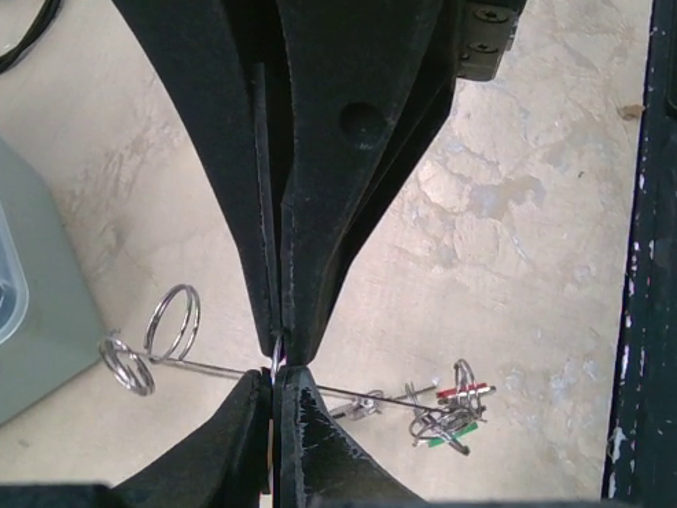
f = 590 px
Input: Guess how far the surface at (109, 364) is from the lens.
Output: 389 mm
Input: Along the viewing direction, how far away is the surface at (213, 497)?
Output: 69 mm
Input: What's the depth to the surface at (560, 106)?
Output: 402 mm
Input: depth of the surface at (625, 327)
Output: 340 mm
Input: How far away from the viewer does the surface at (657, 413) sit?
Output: 318 mm
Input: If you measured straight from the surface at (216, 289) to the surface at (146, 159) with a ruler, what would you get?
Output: 134 mm
